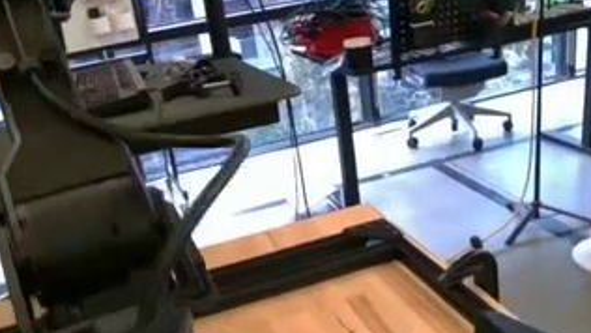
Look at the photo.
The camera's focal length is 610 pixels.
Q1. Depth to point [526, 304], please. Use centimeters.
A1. 207.3 cm

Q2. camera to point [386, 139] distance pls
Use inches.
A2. 149.0 in

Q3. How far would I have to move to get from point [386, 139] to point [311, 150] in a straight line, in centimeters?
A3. 56.9 cm

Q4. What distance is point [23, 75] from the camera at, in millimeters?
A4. 333 mm

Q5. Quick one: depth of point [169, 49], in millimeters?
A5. 3371 mm

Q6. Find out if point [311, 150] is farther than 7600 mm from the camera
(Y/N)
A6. N

